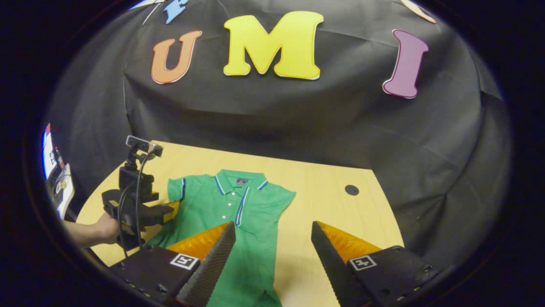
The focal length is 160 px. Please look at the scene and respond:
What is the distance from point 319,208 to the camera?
0.406 meters

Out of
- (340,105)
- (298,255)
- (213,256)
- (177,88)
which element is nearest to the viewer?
(213,256)

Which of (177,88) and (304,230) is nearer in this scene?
(304,230)

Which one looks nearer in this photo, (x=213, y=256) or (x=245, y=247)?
(x=213, y=256)

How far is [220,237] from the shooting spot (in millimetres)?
109

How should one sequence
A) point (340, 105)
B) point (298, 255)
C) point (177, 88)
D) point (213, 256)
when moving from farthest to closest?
point (177, 88) → point (340, 105) → point (298, 255) → point (213, 256)

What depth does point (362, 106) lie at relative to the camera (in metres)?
0.444

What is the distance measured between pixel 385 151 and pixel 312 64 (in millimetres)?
470

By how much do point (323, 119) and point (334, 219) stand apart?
1.221ft

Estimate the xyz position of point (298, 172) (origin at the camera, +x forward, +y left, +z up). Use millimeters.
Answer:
(553, -93, -77)

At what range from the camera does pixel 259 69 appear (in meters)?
0.450

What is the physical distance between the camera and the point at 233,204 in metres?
0.408

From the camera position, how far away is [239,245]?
28.6 centimetres

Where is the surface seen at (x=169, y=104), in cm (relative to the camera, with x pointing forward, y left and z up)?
(59.5, 49.0, 26.8)

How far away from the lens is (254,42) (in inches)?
15.32

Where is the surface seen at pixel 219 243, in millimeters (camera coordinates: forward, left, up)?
(98, 42, -79)

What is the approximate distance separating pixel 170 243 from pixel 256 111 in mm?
541

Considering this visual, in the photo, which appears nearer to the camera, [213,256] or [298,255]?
[213,256]

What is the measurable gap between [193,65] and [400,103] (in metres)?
0.786

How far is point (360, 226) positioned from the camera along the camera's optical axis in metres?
0.339

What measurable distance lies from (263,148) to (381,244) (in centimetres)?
58.8

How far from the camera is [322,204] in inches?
16.49

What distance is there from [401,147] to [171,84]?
40.26 inches
